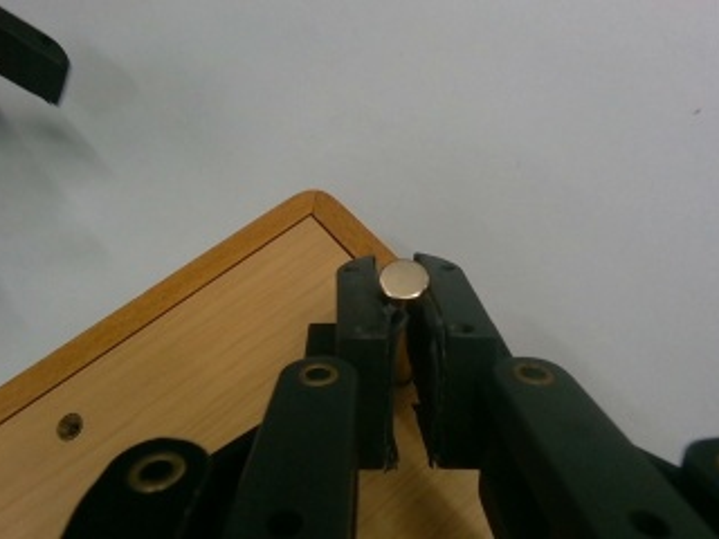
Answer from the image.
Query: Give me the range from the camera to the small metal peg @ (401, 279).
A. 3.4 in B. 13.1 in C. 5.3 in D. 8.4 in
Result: A.
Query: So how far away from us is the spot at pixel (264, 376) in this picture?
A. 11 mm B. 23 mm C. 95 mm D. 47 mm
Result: C.
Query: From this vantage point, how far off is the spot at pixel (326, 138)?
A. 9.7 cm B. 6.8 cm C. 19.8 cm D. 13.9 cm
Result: C.
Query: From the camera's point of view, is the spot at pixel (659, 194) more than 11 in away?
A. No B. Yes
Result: A.
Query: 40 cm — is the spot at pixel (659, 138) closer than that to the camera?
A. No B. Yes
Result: B.
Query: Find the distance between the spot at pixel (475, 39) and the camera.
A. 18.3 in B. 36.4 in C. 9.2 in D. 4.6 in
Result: C.
